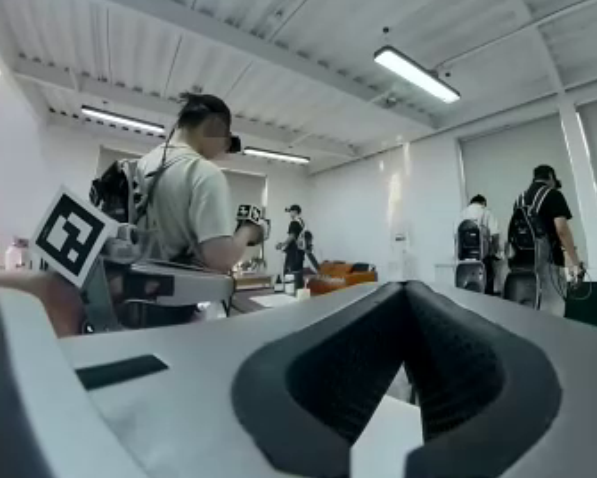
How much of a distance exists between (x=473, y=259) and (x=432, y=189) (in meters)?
1.953

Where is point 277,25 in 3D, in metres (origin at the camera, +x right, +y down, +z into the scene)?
(-0.317, -1.708, 1.909)

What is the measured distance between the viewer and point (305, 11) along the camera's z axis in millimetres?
1702

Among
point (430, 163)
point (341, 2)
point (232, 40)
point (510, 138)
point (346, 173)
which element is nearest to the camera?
point (341, 2)

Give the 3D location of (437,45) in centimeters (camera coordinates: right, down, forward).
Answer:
(114.3, -171.3, 178.5)

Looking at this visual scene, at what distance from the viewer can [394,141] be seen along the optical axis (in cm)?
424.8

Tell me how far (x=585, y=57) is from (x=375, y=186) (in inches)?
153.66

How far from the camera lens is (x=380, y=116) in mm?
3512

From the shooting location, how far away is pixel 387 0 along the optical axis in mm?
1417

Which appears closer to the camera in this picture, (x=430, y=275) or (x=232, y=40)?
(x=232, y=40)

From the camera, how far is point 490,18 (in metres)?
1.284

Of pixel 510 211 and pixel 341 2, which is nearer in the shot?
pixel 341 2

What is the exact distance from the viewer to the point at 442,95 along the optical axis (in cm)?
213.5

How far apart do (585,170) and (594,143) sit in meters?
0.360

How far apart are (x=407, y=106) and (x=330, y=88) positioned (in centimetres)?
122.6

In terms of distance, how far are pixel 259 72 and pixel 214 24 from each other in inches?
33.79

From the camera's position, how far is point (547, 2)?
0.912 meters

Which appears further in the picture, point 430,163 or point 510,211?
point 430,163

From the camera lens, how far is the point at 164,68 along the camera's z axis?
281.0 centimetres

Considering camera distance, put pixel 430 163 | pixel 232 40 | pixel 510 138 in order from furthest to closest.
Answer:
1. pixel 430 163
2. pixel 510 138
3. pixel 232 40

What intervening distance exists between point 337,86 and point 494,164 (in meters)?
2.345

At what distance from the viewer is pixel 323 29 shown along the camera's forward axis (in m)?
1.887

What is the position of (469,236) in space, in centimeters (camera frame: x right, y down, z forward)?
(149.0, 5.0, 214.3)
